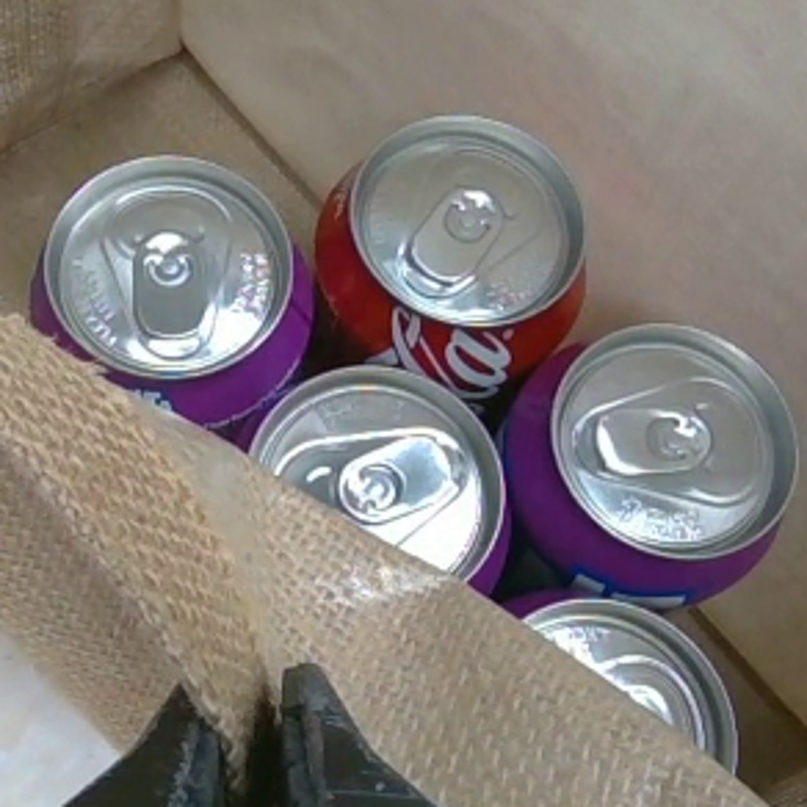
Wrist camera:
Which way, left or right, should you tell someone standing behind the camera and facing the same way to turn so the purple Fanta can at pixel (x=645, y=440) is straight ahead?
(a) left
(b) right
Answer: b
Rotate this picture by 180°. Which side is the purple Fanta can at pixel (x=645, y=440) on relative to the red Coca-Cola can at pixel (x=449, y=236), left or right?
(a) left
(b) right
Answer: a
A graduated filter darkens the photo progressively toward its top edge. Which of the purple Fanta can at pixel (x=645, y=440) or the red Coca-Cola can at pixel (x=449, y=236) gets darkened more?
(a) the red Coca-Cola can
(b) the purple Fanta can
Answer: a
